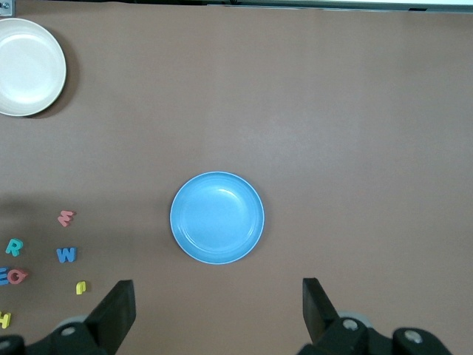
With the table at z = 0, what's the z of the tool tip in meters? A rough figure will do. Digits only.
0.46

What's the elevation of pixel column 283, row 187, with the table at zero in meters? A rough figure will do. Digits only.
0.00

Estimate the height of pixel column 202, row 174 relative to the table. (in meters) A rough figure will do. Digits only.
0.03

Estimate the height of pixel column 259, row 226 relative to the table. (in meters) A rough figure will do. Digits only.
0.02

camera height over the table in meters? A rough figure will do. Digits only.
0.62

